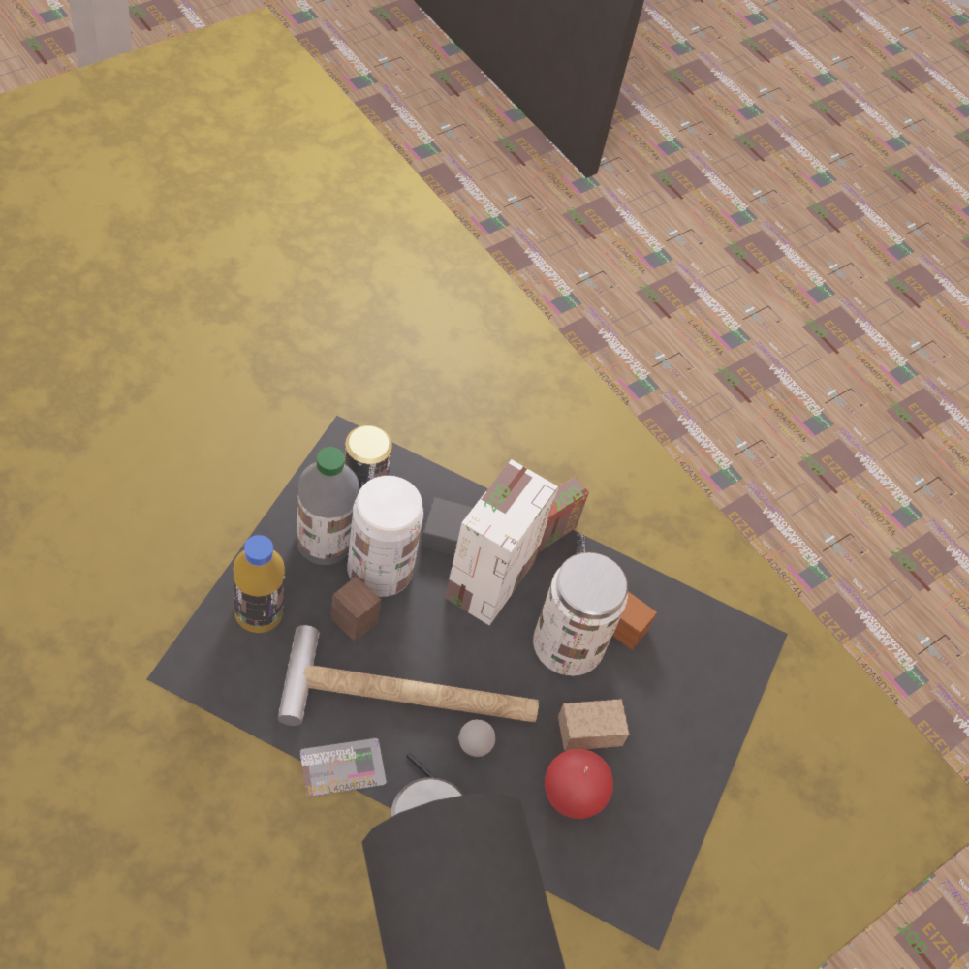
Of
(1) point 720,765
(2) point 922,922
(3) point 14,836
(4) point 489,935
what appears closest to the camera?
(4) point 489,935

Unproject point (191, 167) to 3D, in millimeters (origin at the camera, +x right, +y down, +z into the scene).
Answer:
(-416, -450, 1953)

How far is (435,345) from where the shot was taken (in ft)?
6.008

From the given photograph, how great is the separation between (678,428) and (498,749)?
4.412ft

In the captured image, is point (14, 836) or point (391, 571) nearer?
point (14, 836)

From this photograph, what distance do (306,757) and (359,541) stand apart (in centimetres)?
24.1

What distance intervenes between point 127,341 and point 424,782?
70.9 cm

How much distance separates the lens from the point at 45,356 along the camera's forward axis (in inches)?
68.36

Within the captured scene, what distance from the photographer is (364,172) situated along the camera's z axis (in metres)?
1.992

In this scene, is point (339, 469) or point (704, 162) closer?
point (339, 469)

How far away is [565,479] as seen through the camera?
1738mm

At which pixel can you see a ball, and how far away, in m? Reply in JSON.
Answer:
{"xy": [477, 737], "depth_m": 1.485}

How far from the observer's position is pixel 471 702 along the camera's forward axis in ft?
4.996

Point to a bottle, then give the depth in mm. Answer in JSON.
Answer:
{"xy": [326, 508], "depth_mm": 1521}

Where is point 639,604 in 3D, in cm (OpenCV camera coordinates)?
(17.9, 13.9, 159.7)

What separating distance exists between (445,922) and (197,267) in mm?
1220

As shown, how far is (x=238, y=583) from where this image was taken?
1486 millimetres

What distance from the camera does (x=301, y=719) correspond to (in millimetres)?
1492

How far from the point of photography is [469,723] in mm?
1498
